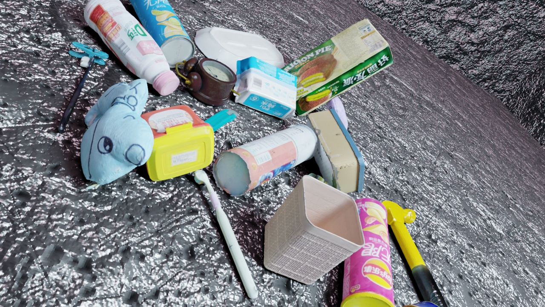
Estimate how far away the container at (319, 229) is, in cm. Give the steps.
Edges: (346, 193), (284, 275)
Actual size ≈ 13.8 cm
Apparent size = √((346 - 284)² + (275 - 193)²) = 103 px
Focal length ≈ 390 px
Distance from the camera = focal length · actual size / apparent size = 390 · 13.8 / 103 = 52.3 cm
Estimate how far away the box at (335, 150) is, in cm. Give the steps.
Edges: (320, 111), (352, 191)
Actual size ≈ 16.2 cm
Apparent size = √((352 - 320)² + (191 - 111)²) = 86 px
Distance from the camera = focal length · actual size / apparent size = 390 · 16.2 / 86 = 73.5 cm
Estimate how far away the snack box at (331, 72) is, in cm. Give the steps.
Edges: (296, 97), (388, 43)
Actual size ≈ 23.8 cm
Apparent size = √((388 - 296)² + (97 - 43)²) = 107 px
Distance from the camera = focal length · actual size / apparent size = 390 · 23.8 / 107 = 86.7 cm
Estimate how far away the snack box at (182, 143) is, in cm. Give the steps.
Edges: (177, 105), (177, 176)
Actual size ≈ 9.5 cm
Apparent size = 176 - 105 = 71 px
Distance from the camera = focal length · actual size / apparent size = 390 · 9.5 / 71 = 52.2 cm
